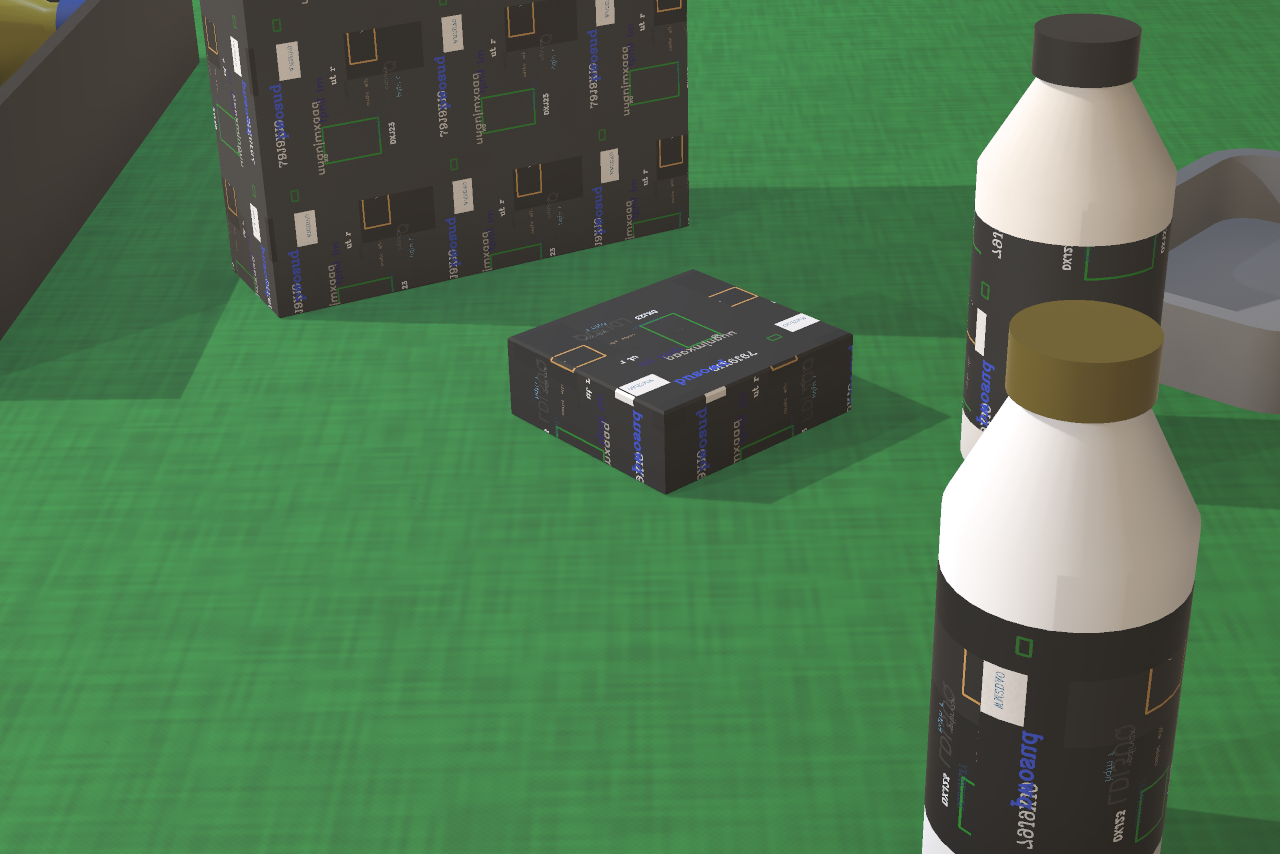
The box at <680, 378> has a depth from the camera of 61.6 cm.
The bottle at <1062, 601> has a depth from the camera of 39.1 cm.
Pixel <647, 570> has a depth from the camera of 57.0 cm.
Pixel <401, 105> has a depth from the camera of 72.2 cm.
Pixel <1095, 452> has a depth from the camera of 38.8 cm.
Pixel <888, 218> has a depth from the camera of 81.0 cm.
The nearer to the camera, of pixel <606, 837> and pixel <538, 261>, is pixel <606, 837>.
